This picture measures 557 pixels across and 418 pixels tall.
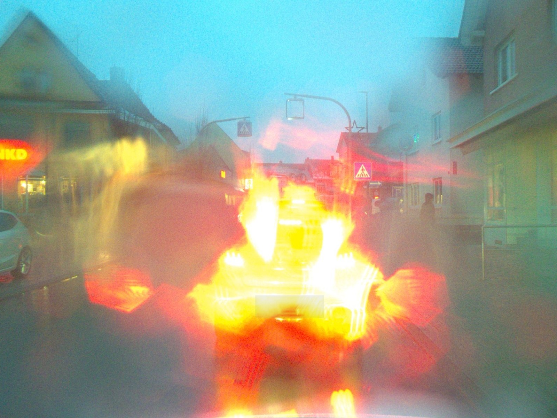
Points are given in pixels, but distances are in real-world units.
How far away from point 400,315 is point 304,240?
2386 mm

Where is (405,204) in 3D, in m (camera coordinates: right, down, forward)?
(7.02, -0.25, 30.87)

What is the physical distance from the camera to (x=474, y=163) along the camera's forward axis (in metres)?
22.9

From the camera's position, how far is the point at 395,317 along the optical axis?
7733mm

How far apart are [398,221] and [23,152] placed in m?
23.9

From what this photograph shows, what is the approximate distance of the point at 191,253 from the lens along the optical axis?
101ft

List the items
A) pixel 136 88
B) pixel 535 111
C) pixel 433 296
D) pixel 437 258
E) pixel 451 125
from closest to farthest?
pixel 433 296 < pixel 535 111 < pixel 437 258 < pixel 136 88 < pixel 451 125

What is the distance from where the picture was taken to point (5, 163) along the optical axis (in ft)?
118

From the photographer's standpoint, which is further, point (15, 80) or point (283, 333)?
point (15, 80)

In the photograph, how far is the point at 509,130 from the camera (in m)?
13.9

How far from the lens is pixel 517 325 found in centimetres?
669

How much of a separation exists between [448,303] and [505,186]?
832cm

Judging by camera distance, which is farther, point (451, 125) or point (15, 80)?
point (15, 80)

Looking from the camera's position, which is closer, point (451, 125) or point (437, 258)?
point (437, 258)

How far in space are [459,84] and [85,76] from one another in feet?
79.8

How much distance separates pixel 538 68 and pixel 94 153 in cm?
2900

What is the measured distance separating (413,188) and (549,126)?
55.2 ft

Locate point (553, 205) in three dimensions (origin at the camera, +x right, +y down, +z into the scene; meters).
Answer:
(6.53, -0.07, 13.10)

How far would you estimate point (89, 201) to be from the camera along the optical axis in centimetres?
3647

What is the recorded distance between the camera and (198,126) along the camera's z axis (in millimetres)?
35259

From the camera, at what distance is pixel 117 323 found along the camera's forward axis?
24.6 feet

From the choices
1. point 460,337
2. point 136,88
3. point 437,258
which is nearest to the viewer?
point 460,337

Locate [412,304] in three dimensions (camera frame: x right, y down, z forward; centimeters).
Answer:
(202, 137, 842)
